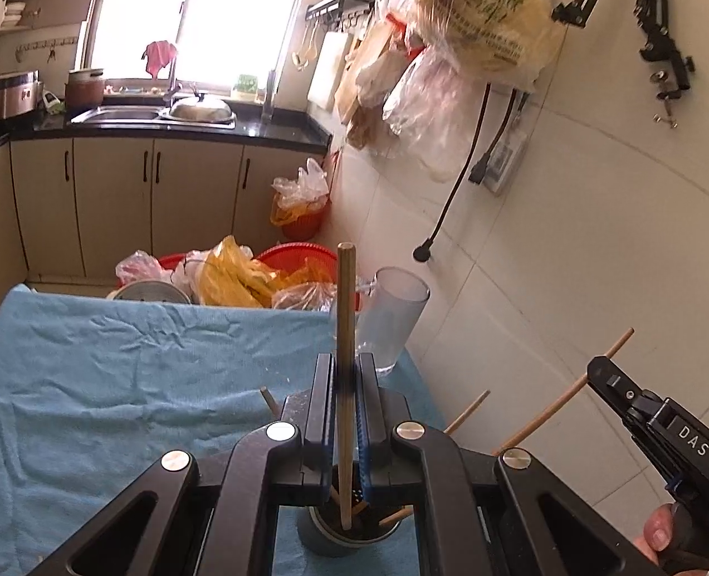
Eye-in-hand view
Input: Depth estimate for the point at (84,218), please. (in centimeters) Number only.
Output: 110.4
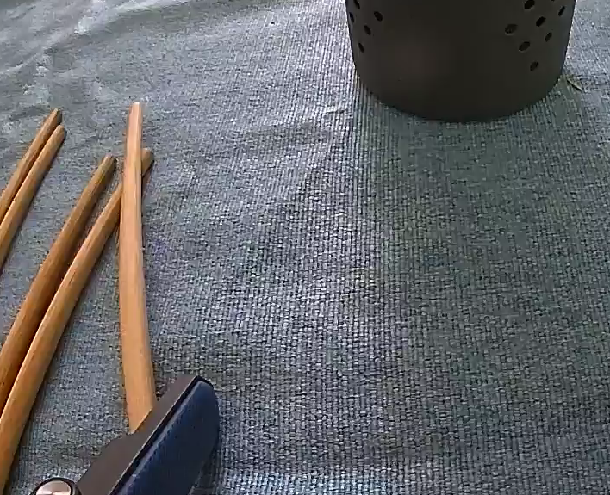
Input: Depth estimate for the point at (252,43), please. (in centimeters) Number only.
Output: 18.4
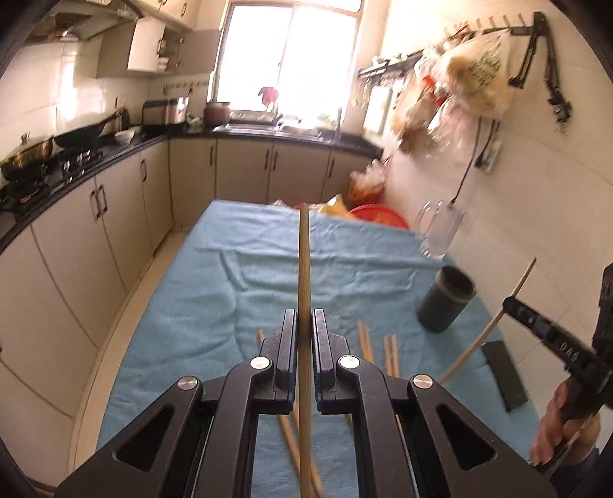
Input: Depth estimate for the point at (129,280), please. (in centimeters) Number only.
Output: 105.1
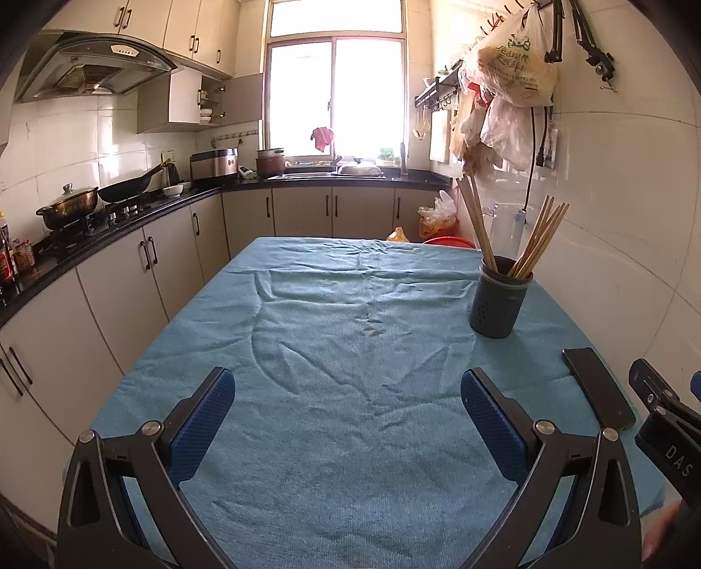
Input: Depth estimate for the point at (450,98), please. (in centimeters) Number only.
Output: 121.5
